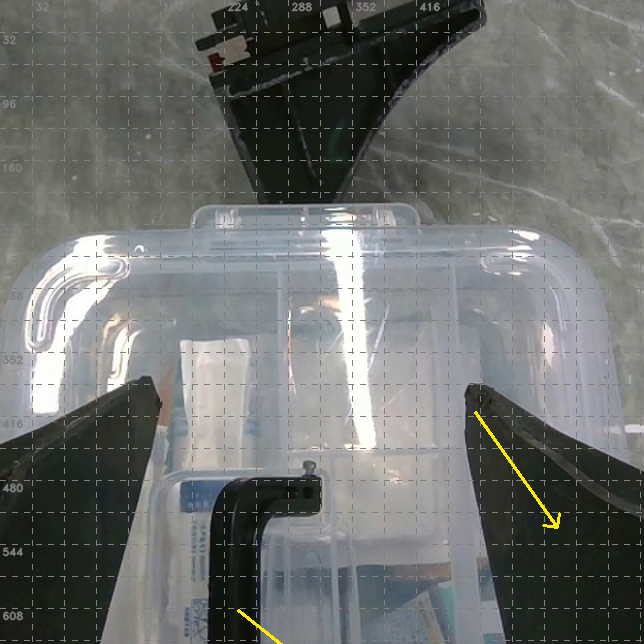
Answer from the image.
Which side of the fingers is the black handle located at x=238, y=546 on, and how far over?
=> Should be 1.2 centimeters to the left.
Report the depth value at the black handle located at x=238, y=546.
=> Maybe 11.9 centimeters.
